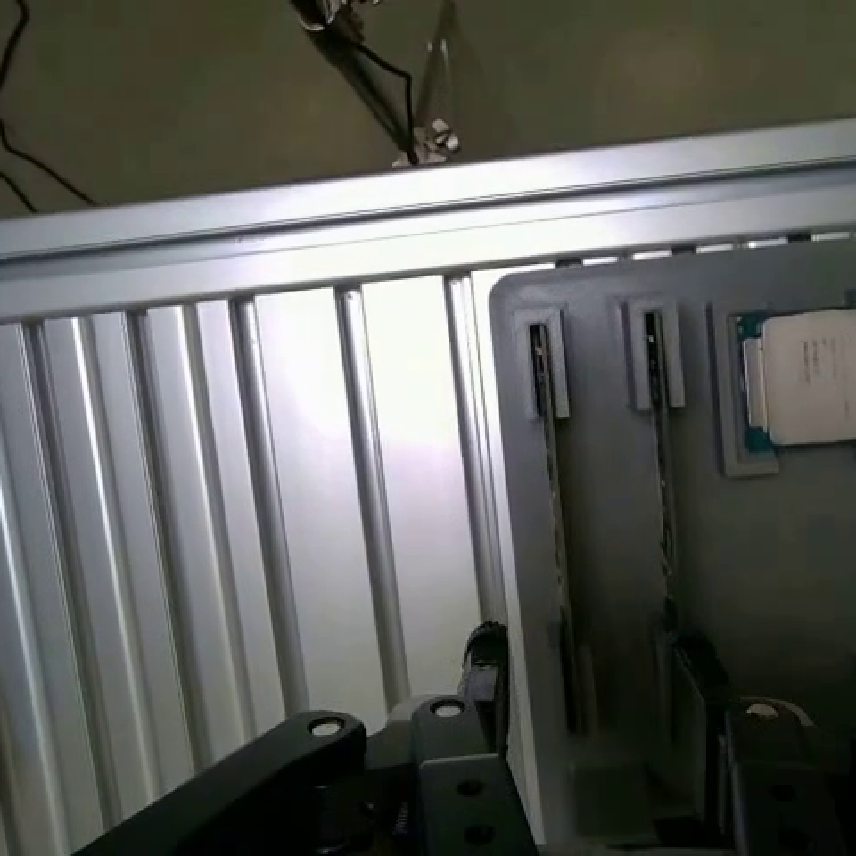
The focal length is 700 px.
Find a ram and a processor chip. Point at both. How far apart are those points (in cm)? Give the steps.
Ram: at (550, 518), depth ≈ 24.0 cm
Processor chip: at (823, 375), depth ≈ 22.2 cm
Difference across the image ≈ 9.8 cm
Depth difference = 24.0 − 22.2 = 1.8 cm
Straight-line distance = √(difference across the image² + depth difference²) = √(9.8² + 1.8²) = 10.0 cm
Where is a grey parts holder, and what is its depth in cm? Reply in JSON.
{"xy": [805, 569], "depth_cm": 24.1}
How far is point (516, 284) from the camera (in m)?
0.238
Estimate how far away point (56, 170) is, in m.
1.166
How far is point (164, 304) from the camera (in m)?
0.256
